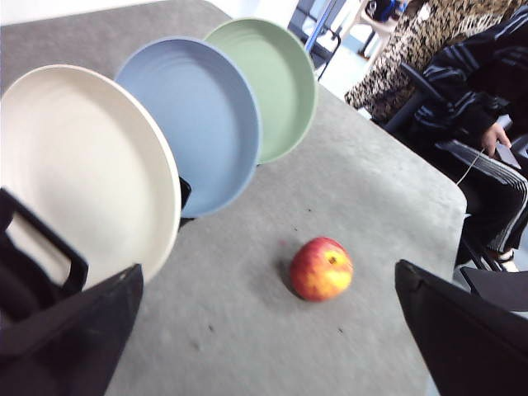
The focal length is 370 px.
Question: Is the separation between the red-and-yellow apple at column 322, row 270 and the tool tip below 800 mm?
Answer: yep

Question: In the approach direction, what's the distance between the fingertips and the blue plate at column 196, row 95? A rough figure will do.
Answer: around 34 cm

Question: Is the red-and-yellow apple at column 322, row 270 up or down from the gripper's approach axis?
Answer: down

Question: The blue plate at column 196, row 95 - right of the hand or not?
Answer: nope

